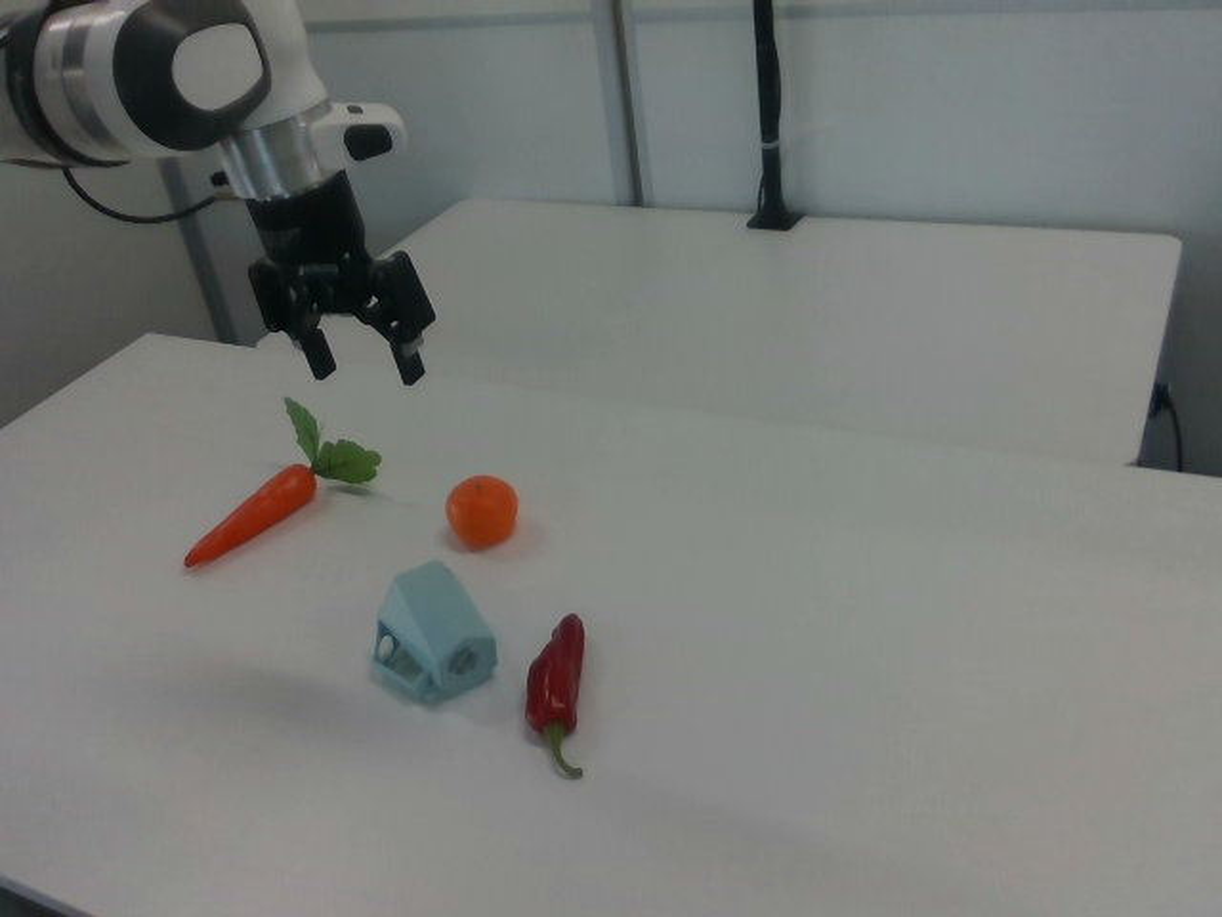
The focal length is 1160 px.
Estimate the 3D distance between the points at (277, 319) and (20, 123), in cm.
24.3
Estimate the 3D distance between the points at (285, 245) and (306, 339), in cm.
11.1
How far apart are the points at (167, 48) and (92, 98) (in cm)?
5.5
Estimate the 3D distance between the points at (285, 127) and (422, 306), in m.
0.160
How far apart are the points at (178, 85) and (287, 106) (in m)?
0.102
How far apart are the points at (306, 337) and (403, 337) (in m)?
0.101
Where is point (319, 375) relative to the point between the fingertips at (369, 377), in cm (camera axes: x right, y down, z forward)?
-4.3, -0.2, 1.2
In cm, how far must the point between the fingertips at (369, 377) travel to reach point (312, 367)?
5.0
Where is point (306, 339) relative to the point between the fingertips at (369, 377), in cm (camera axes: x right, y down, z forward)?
-5.0, -3.0, -0.2
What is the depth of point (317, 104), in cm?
80.1
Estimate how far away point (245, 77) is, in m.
0.727
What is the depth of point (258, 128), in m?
0.781
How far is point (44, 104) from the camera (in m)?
0.710
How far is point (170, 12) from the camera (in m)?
0.691
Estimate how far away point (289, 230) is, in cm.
82.6
